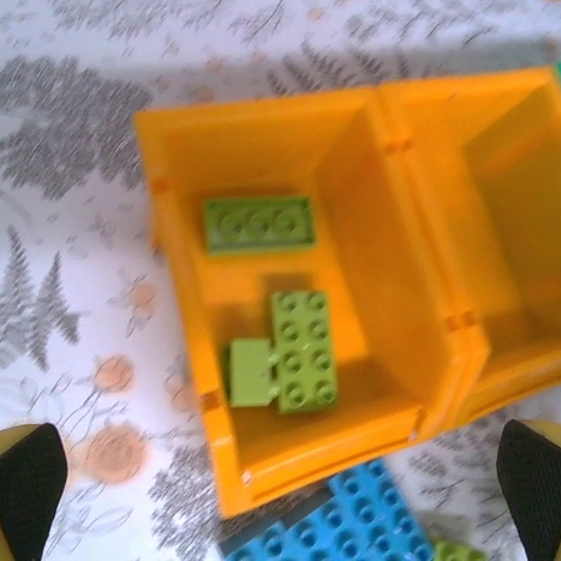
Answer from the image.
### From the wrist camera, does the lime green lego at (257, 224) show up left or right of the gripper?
left

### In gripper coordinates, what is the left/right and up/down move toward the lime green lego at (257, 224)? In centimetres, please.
left by 1.0, down by 2.1

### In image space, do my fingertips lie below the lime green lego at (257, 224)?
yes

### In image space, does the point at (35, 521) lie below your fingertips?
yes

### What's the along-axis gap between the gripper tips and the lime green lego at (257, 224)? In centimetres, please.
18.7

